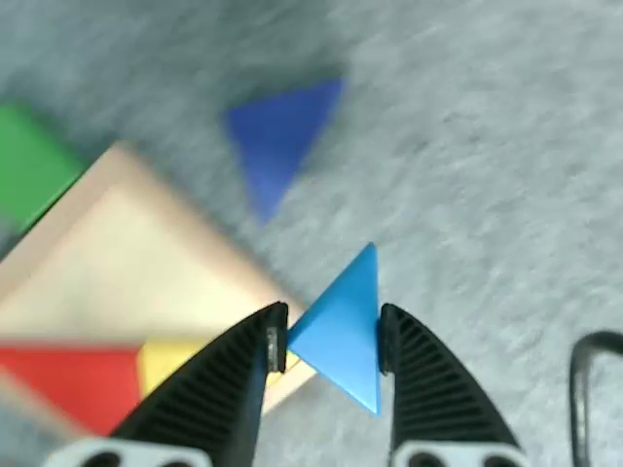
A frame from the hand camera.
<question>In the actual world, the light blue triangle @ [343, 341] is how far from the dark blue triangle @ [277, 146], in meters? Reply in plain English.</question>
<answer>Taking depth into account, the light blue triangle @ [343, 341] and the dark blue triangle @ [277, 146] are 0.082 meters apart.</answer>
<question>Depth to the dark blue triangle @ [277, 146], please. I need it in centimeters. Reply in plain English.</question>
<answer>The camera sees the dark blue triangle @ [277, 146] at a depth of 16.4 centimeters.</answer>
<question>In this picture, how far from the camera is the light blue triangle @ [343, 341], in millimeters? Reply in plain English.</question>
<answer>From the lens, the light blue triangle @ [343, 341] is about 114 millimeters away.</answer>
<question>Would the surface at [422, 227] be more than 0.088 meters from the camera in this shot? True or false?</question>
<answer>true</answer>
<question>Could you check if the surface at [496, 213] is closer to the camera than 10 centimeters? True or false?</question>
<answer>false</answer>
